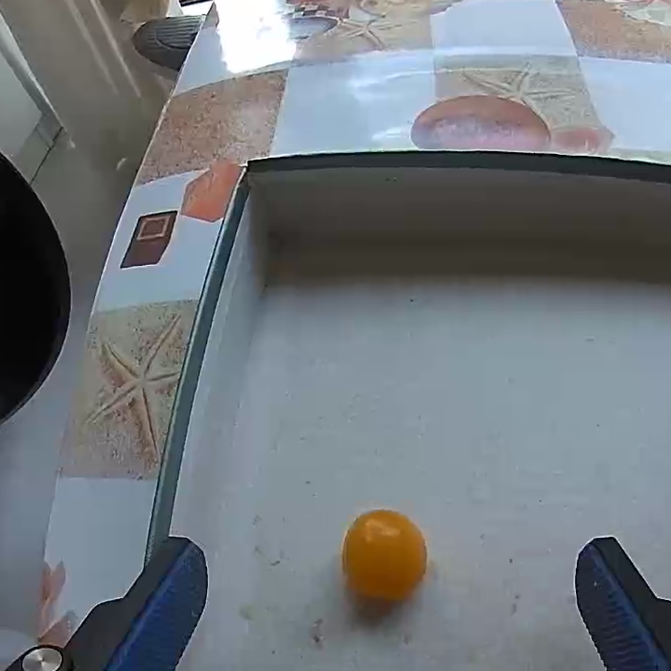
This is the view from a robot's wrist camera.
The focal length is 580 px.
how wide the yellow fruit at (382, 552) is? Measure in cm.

about 2.0 centimeters

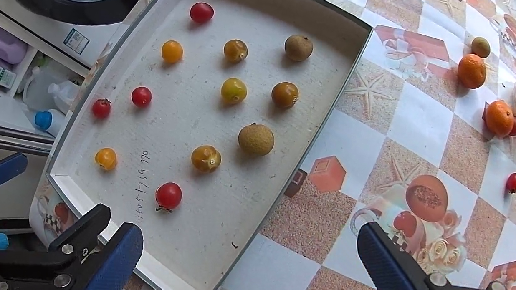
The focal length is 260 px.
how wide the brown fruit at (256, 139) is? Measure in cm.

about 2.8 centimeters

